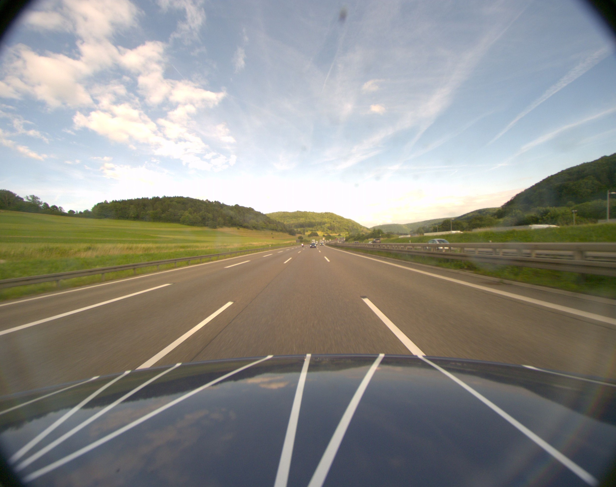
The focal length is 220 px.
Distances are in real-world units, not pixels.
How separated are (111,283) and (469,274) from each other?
17335mm

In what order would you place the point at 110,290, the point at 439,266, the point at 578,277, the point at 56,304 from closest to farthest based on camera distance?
the point at 578,277 < the point at 56,304 < the point at 110,290 < the point at 439,266

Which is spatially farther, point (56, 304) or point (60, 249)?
point (60, 249)

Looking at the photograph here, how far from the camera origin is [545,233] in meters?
26.6

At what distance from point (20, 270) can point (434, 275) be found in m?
23.4

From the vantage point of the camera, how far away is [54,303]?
727 centimetres

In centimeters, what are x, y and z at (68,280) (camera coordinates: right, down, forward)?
(-1070, 152, 962)

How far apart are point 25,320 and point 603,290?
47.0 feet

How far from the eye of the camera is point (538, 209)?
69.9m

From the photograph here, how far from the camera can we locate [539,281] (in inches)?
271

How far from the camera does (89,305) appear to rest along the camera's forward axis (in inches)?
266

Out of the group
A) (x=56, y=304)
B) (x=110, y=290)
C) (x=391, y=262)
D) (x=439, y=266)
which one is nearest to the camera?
(x=56, y=304)

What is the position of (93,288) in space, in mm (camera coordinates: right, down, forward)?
(-10051, 1970, 10059)

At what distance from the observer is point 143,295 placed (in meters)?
7.83

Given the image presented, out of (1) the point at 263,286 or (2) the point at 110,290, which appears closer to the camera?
(1) the point at 263,286

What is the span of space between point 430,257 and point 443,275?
94.4 inches

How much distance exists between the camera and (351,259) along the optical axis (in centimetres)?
2008

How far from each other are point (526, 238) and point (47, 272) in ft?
155

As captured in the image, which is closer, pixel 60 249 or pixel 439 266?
pixel 439 266

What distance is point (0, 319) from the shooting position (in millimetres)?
5766

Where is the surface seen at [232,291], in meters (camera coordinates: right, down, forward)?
(-2.78, 1.64, 7.86)

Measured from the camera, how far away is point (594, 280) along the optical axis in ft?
16.5

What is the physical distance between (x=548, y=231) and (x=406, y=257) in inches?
961
